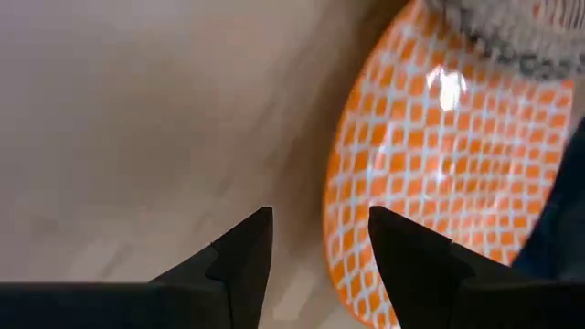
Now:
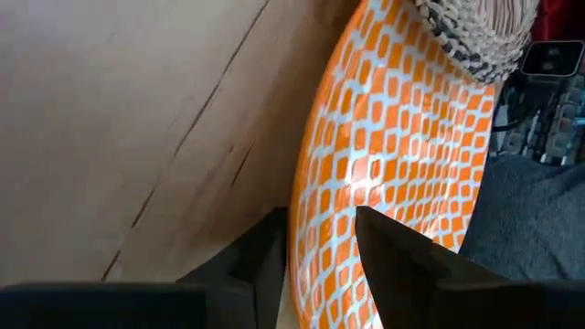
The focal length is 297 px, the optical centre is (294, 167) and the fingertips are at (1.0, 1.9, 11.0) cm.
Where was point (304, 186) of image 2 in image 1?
[336, 173]
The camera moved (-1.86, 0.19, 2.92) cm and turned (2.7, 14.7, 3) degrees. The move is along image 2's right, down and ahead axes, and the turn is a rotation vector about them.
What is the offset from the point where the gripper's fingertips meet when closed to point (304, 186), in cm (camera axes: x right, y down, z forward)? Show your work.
Match in image 1: (336, 173)
Lens distortion: small
Corrected for the turn = (336, 173) rotated by (-2.7, -14.7, -3) degrees = (260, 187)
Shift in x = 260 - 304 = -44 px
Pixels from centre = 260 - 294 = -34 px
Depth = (focal length * move right - pixels from centre * move ahead) / shift = (297 * (-1.86) - (-34) * 2.92) / (-44) = (-552.42 - (-99.28)) / (-44) = -453.14 / (-44) = 10.3 cm
Right of the camera = (x - centre x) * depth / focal length = (304 - 294) * 10.3 / 297 = 0.3 cm
Down from the camera = (y - centre y) * depth / focal length = (186 - 167) * 10.3 / 297 = 0.7 cm
From the fingertips = (right, down, depth) - fingertips = (0.3, 0.7, 10.3) - (1.0, 1.9, 11.0) = (-0.7, -1.2, -0.7) cm
Between the fingers? maybe
